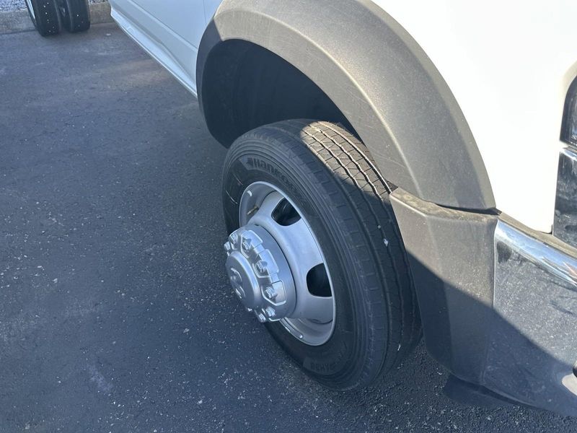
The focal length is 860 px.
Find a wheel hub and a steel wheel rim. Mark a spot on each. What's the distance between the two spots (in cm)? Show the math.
Wheel hub: at (260, 273), depth ~ 230.1 cm
Steel wheel rim: at (295, 260), depth ~ 224.3 cm
Difference across the image ~ 10.2 cm
Depth difference = 230.1 - 224.3 = 5.8 cm
Distance = sqrt(difference across the image**2 + depth difference**2) = sqrt(10.2**2 + 5.8**2) = 11.7 cm
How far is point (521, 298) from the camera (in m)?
1.816
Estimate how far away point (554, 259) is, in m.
1.754
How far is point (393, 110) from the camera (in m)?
1.854
